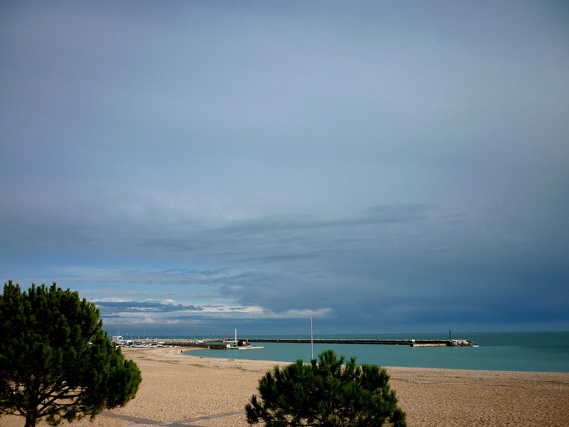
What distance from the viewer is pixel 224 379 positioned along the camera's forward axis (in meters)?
33.7

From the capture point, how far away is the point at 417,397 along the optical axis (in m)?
23.1

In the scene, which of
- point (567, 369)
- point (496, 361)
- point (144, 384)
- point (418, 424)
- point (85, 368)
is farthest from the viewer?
point (496, 361)

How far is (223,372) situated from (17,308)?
32.3m

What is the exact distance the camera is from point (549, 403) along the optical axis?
20.9 metres

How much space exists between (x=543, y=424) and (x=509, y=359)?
58249 millimetres

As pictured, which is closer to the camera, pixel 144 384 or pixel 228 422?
pixel 228 422

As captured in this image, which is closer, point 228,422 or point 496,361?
point 228,422

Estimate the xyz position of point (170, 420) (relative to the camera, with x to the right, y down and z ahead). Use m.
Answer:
(-4.19, 7.64, 16.61)

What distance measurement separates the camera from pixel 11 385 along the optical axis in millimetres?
10891

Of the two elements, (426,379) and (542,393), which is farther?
(426,379)

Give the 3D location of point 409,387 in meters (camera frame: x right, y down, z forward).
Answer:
(7.66, 10.66, 27.62)

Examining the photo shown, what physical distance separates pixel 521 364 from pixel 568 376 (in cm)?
2238

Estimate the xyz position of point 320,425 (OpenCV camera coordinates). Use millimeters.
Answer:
(679, 3946, 8398)

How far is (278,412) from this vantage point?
8805 mm

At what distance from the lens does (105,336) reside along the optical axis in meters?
12.0

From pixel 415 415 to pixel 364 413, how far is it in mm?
11394

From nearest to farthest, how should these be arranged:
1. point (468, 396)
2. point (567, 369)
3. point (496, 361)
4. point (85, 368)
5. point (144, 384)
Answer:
point (85, 368), point (468, 396), point (144, 384), point (567, 369), point (496, 361)

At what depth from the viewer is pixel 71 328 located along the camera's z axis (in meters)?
11.6

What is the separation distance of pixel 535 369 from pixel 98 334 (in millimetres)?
51950

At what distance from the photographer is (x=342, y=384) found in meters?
8.59

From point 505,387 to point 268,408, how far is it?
23768 mm

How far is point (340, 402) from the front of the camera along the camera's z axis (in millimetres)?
8266
